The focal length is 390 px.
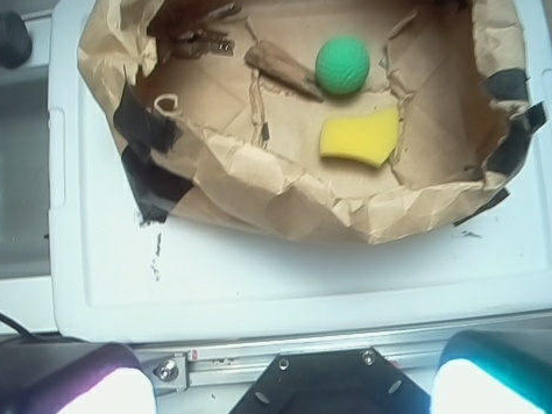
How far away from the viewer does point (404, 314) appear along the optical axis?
306 mm

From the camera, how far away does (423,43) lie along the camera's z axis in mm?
298

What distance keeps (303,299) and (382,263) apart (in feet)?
0.24

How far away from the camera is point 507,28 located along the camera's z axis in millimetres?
200

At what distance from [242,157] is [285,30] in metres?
0.17

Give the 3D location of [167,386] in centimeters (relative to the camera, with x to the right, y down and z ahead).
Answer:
(-9.1, 14.9, 30.8)

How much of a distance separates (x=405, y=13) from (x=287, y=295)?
0.24 meters

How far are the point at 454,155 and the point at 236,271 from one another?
19.3cm

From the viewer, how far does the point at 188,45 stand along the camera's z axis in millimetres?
315

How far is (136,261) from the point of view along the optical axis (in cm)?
32.3

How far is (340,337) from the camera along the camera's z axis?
0.31m

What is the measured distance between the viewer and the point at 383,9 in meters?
0.30

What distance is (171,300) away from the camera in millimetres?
315

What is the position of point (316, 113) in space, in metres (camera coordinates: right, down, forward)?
(0.031, -0.073, 0.305)

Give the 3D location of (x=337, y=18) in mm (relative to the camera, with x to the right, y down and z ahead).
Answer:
(48, -151, 309)

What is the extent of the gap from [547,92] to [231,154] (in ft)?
1.02

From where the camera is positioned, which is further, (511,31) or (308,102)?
(308,102)

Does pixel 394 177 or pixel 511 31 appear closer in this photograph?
pixel 511 31

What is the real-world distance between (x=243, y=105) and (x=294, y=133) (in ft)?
0.15

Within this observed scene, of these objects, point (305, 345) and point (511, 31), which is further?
point (305, 345)

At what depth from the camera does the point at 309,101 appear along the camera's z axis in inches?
12.03
